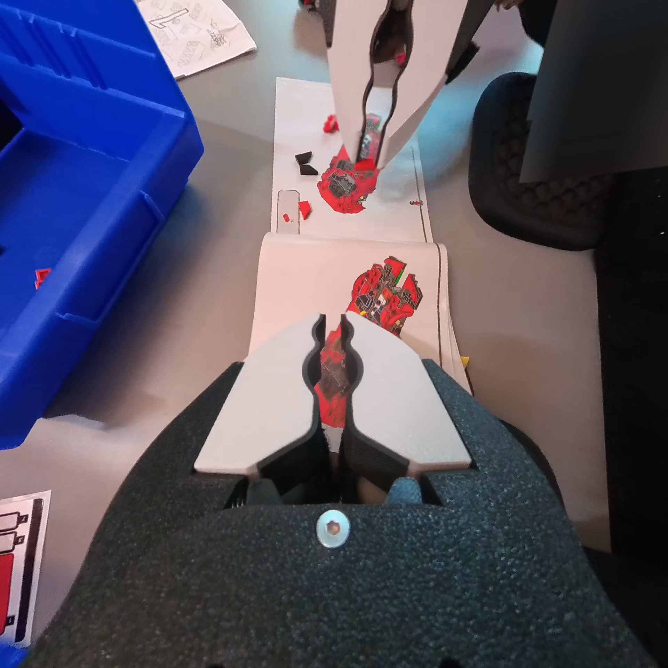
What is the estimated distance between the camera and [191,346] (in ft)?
0.596

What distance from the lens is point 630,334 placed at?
18.8 cm

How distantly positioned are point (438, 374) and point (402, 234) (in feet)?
0.529

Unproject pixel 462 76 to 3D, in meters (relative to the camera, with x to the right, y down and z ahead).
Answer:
(0.131, -0.263, 0.286)

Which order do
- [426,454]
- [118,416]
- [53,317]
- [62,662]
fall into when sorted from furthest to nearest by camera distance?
1. [118,416]
2. [53,317]
3. [426,454]
4. [62,662]

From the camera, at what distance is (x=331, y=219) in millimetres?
219

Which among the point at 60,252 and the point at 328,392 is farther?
the point at 60,252

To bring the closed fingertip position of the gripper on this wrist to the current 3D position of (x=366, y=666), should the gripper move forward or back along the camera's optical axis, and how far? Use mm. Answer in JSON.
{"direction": "back", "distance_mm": 108}

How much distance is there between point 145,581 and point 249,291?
0.558ft

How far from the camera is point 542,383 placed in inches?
7.68

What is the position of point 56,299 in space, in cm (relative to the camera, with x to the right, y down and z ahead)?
(-13.0, -1.6, 13.1)

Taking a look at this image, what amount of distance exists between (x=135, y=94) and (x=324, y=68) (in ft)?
0.615

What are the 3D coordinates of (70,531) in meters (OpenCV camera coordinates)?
(-0.138, 0.103, 0.147)

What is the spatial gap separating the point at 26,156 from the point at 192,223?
13.3 cm

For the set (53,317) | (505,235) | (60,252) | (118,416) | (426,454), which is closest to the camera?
(426,454)

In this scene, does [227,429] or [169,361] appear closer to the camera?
[227,429]

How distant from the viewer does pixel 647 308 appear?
0.182m

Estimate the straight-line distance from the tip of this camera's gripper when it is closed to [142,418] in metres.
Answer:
0.130

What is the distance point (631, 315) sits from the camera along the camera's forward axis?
191mm

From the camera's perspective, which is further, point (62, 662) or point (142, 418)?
point (142, 418)

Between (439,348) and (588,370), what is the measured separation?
11.8 centimetres

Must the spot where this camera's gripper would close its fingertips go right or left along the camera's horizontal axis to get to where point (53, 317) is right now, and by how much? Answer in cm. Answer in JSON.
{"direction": "left", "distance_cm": 13.0}

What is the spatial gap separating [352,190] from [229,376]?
0.651 ft

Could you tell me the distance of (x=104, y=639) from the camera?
0.039 meters

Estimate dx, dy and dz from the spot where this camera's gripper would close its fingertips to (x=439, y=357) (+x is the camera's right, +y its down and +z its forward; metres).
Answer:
(0.067, 0.024, 0.033)

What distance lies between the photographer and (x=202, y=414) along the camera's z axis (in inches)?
3.02

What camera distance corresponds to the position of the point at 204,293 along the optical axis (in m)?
0.194
